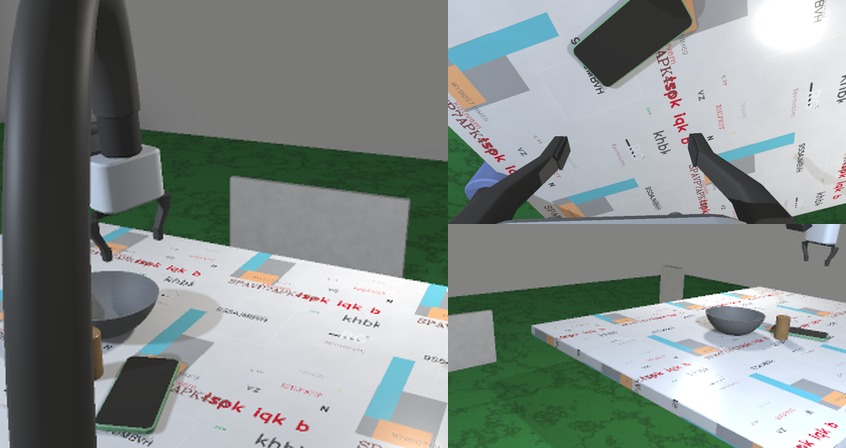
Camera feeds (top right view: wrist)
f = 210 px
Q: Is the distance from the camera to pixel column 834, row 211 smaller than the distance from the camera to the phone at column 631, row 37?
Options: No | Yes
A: No
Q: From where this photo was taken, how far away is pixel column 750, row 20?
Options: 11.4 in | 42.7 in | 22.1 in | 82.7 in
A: 11.4 in
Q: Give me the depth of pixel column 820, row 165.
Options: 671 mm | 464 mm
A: 464 mm
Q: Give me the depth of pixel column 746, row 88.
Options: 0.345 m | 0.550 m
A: 0.345 m
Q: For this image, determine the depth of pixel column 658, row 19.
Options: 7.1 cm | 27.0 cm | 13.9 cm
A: 27.0 cm
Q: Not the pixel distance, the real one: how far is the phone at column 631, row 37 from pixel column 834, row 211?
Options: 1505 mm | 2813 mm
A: 2813 mm
